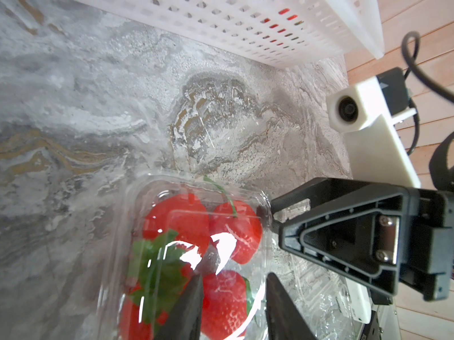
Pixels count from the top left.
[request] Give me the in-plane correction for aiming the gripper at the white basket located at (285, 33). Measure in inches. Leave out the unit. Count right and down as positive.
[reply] 2, -4
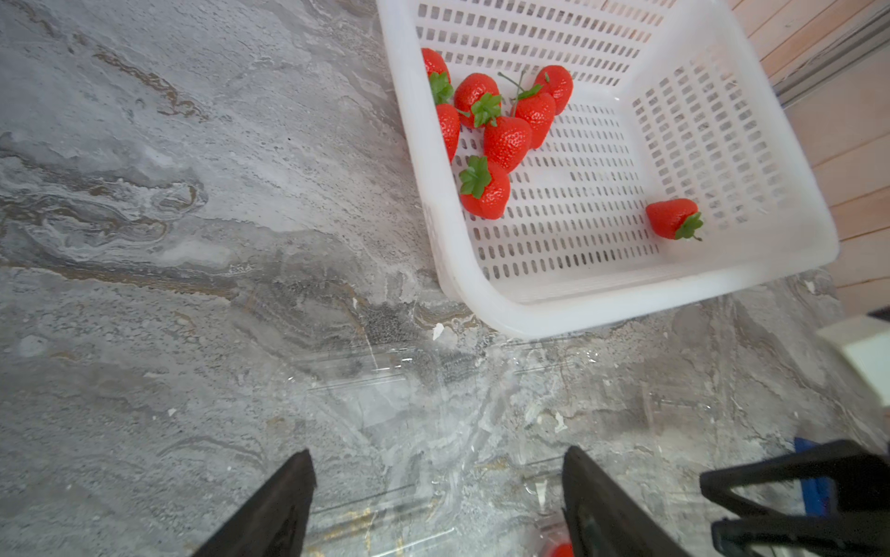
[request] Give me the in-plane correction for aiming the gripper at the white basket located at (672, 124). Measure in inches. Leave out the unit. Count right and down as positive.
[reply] 9, -3
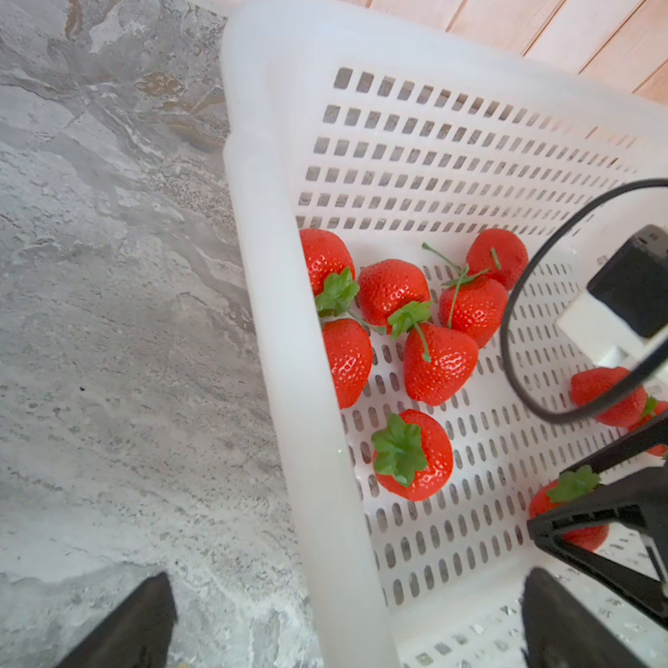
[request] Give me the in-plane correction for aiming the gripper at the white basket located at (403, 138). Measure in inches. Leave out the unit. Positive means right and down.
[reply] 1, -3
